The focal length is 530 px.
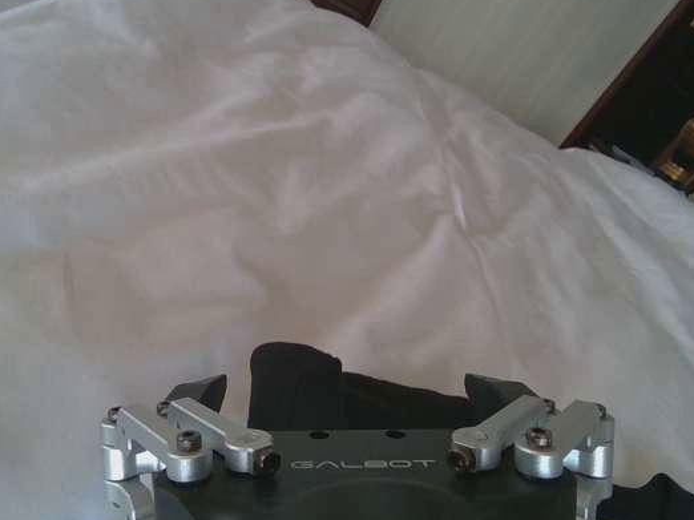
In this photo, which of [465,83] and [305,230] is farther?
[465,83]

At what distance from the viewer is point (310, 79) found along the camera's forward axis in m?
0.735

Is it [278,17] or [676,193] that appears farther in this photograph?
[676,193]

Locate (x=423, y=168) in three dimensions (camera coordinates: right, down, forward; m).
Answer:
(0.095, -0.115, 0.662)

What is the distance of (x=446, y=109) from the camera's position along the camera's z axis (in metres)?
1.046

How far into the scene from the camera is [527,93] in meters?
3.357

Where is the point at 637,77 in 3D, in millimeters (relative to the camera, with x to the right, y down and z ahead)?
(1713, -1078, 3183)

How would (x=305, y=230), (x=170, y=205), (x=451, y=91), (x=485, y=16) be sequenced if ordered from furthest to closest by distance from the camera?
1. (x=485, y=16)
2. (x=451, y=91)
3. (x=305, y=230)
4. (x=170, y=205)

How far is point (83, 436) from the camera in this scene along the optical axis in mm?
187

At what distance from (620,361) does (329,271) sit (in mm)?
318

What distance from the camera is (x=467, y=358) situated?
0.378m

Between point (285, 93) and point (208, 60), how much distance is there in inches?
3.79

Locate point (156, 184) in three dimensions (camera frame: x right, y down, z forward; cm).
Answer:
(-12.3, -4.9, 33.3)

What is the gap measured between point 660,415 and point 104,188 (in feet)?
1.586

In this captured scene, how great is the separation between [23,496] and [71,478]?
16 millimetres

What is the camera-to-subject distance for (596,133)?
10.950 ft

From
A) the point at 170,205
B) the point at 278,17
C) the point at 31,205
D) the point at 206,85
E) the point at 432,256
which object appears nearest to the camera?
the point at 31,205

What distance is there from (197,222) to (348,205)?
0.174 metres

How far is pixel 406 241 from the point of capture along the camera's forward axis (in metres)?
0.478

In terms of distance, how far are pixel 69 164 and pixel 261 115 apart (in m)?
0.261

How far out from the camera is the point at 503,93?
335.3 centimetres

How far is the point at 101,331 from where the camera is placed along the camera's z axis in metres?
0.224

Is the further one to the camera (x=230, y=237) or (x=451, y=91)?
(x=451, y=91)
